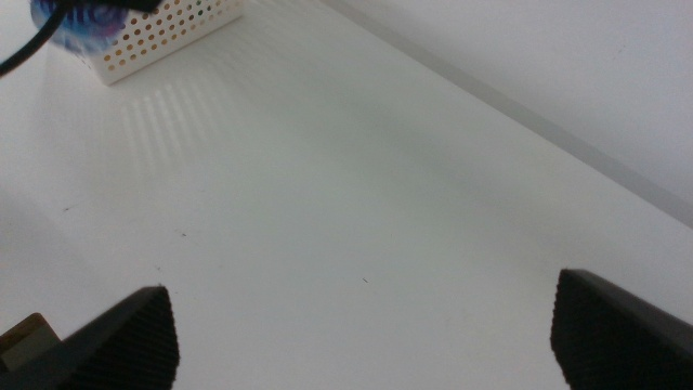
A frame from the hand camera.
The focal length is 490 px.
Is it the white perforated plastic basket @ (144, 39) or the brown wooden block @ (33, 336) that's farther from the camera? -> the white perforated plastic basket
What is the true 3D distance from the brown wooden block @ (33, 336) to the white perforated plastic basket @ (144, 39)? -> 37.9 cm
